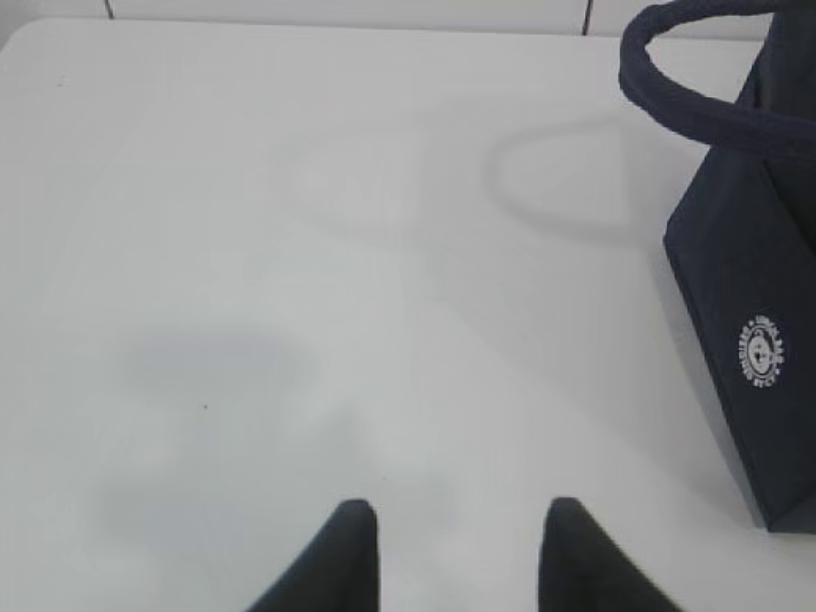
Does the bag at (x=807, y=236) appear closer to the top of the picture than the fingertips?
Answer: Yes.
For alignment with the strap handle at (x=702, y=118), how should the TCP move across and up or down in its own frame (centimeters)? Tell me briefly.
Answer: Approximately 7.3 cm right and 5.5 cm up.
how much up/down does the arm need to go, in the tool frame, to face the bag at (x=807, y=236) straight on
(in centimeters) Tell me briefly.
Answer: 1.7 cm up.
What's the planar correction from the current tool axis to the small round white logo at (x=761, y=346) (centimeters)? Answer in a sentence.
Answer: Move the gripper 11.0 cm right and 2.5 cm down.
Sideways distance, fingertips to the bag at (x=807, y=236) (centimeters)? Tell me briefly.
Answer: Approximately 11.3 cm right.
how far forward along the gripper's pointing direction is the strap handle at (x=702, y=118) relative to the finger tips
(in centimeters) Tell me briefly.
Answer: 13.8 cm forward.
